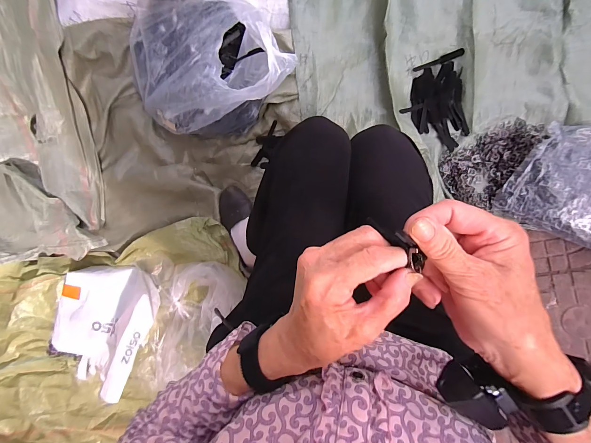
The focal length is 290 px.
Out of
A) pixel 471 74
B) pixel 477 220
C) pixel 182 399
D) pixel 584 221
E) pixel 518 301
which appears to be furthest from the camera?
pixel 471 74

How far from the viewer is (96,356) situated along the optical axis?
0.795 metres

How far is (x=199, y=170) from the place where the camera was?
779mm

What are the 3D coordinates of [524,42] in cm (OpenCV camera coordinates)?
(53.3, -41.6, 66.9)

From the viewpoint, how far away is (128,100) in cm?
80.0

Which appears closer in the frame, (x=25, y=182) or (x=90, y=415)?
(x=25, y=182)

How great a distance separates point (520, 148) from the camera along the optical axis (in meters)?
0.673

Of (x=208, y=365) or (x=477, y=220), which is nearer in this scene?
(x=477, y=220)

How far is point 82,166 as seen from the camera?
0.805 metres

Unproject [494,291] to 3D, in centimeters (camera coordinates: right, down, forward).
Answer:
(13.2, 4.7, 19.1)

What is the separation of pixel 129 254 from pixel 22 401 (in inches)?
20.70

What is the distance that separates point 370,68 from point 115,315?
922 mm

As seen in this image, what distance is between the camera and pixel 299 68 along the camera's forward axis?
70.3cm

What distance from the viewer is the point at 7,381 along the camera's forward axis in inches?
32.64

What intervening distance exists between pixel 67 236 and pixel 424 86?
0.971m

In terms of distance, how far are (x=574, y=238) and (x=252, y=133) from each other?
799 millimetres

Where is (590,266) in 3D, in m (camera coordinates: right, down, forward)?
(0.688, 0.105, 0.672)

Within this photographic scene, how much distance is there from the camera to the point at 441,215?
0.711 feet

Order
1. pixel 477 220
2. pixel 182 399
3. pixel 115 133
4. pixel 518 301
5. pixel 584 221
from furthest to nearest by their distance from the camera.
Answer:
1. pixel 115 133
2. pixel 584 221
3. pixel 182 399
4. pixel 477 220
5. pixel 518 301

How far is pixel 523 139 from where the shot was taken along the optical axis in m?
0.674

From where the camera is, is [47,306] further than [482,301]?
Yes

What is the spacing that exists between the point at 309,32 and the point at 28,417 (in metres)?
1.313

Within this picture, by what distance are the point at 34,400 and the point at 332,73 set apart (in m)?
1.229
